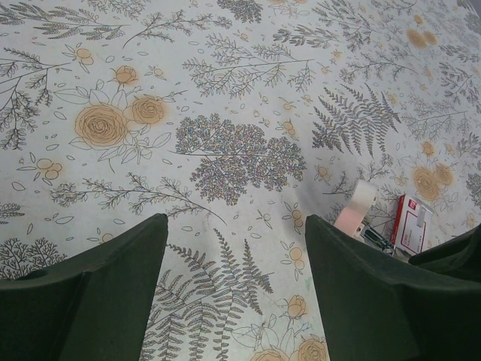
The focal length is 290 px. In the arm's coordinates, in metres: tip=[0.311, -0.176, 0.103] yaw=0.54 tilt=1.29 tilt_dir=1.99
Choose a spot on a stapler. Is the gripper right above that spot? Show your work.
Stapler: pixel (375, 237)
Where the gripper would land: (193, 250)
Gap right in the image ≈ 0.171 m
Gap up in the image ≈ 0.019 m
Image right, in the arm's axes = (cos(yaw), sin(yaw)) = (cos(0.54), sin(0.54)) = (0.858, 0.514)
Image up, in the arm's axes = (-sin(yaw), cos(yaw)) = (-0.514, 0.858)
Move = gap right × image right + gap up × image up = 0.171 × (0.858, 0.514) + 0.019 × (-0.514, 0.858) = (0.137, 0.104) m
Goal = tip + move = (0.311, -0.176) + (0.137, 0.104) = (0.448, -0.072) m
Length of the move = √(0.137² + 0.104²) = 0.172 m
Lined up (within 0.02 m)? 0.172 ≥ 0.02, so no
